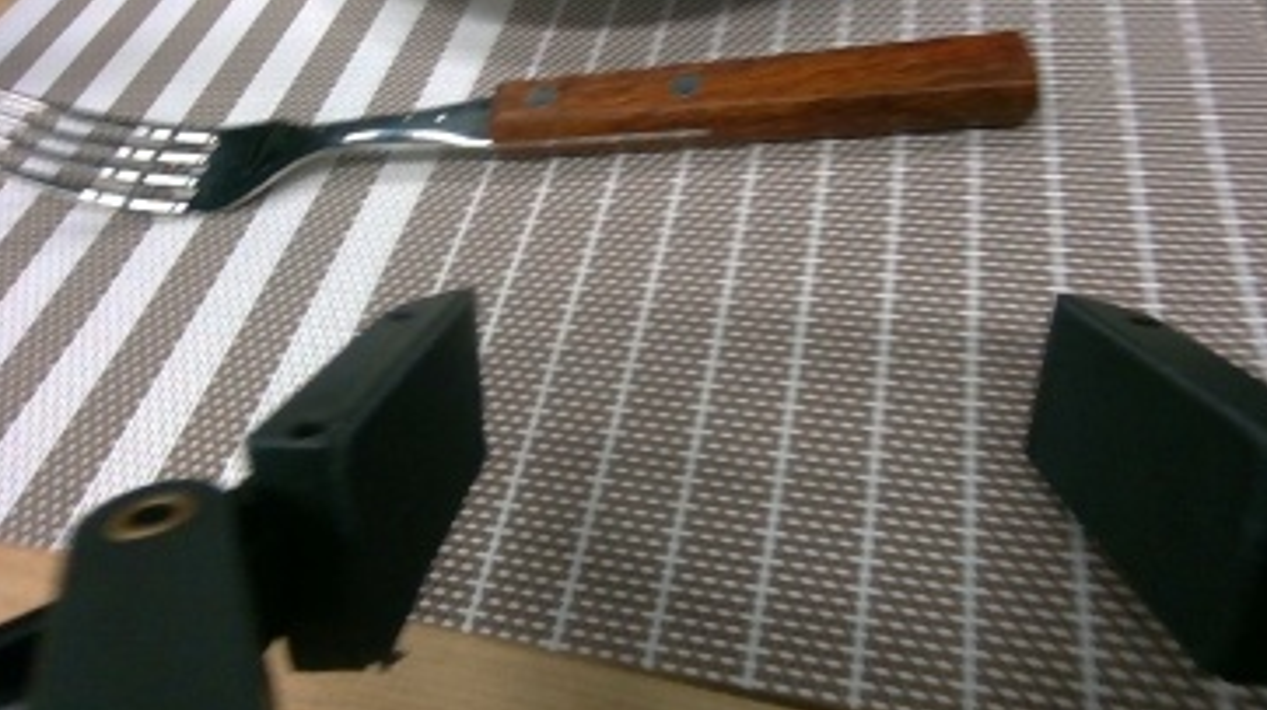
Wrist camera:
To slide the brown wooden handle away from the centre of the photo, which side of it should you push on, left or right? left
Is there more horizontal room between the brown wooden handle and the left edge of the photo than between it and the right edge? yes
